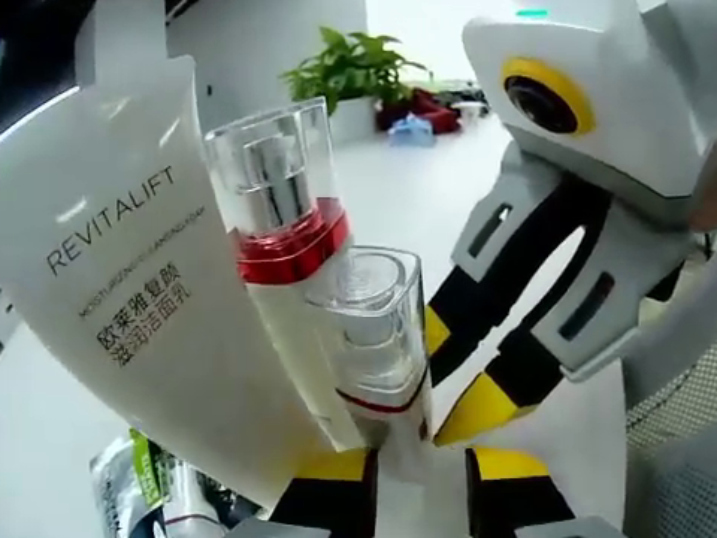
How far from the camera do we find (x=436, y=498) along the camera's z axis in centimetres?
12.5

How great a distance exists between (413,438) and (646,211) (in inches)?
4.53

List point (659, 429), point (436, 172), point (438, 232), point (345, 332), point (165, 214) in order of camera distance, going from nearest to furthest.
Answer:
point (165, 214), point (345, 332), point (659, 429), point (438, 232), point (436, 172)

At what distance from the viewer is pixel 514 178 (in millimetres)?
117

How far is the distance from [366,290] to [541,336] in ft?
0.202

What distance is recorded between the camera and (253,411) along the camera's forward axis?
0.260 feet

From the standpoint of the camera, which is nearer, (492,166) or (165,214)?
(165,214)

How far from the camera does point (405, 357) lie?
0.085m

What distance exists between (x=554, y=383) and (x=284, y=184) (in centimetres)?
10.7

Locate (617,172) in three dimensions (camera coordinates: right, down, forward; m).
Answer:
(0.071, -0.031, 0.065)

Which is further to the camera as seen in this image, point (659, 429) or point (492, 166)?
point (492, 166)

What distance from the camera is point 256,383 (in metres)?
0.081

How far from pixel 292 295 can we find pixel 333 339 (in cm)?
1.8

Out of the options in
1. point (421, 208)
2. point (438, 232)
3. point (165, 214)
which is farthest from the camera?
point (421, 208)

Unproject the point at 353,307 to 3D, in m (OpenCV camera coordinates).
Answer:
(-0.001, 0.010, 0.081)

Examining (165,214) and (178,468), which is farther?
(178,468)

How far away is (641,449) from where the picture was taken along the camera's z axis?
113mm

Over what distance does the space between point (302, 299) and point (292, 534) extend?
6.4 cm

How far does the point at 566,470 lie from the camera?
11.6cm

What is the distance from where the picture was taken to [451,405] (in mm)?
169

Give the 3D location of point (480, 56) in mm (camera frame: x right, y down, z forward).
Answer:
(30, -60, 68)

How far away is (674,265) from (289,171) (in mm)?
119

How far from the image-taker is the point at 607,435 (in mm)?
123
